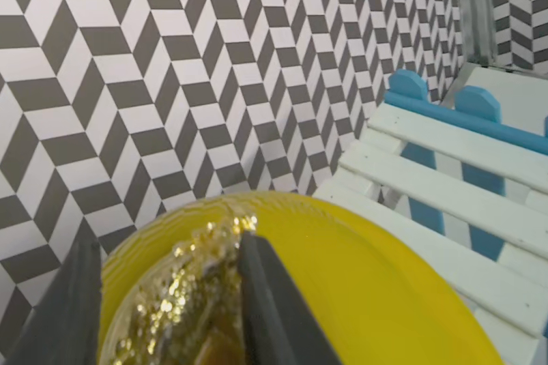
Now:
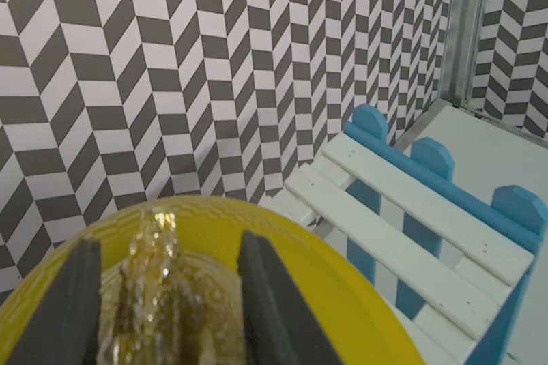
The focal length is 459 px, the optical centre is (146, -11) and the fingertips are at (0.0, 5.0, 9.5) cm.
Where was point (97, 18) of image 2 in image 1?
[125, 45]
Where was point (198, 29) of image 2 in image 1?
[222, 38]
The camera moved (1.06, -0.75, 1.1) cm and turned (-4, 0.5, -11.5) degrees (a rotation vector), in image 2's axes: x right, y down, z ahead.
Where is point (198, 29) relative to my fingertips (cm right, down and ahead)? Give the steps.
Same point in image 1: (222, 38)
Lens distortion: small, but non-square pixels can throw off triangulation
Depth by eye ≈ 34.0 cm
Right of the camera ≈ 3.8 cm
Down from the camera ≈ 2.7 cm
From the fingertips = (right, down, depth) − fingertips = (3.8, 2.7, 34.0) − (0.0, 5.0, 9.5) = (3.8, -2.3, 24.5) cm
If I closed now, would that point be between the fingertips? no
